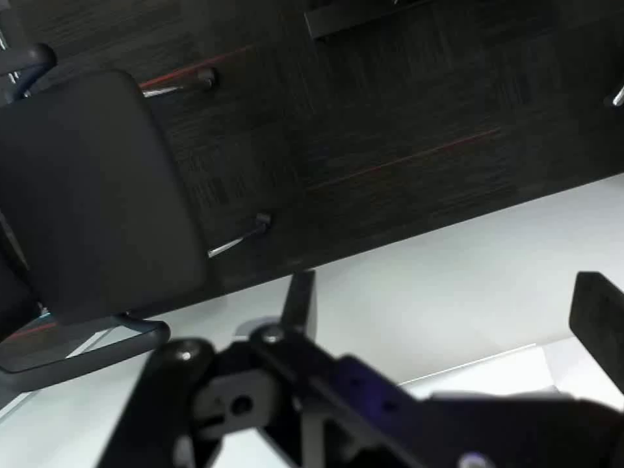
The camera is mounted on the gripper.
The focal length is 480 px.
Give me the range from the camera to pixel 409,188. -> Pixel 409,188 sits about 139.6 centimetres away.
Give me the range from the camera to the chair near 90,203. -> The chair near 90,203 sits about 108.7 centimetres away.
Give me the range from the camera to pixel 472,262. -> Pixel 472,262 sits about 97.0 centimetres away.
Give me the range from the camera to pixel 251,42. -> Pixel 251,42 sits about 137.3 centimetres away.
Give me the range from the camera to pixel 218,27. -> Pixel 218,27 sits about 137.8 centimetres away.
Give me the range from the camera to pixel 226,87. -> Pixel 226,87 sits about 141.9 centimetres away.
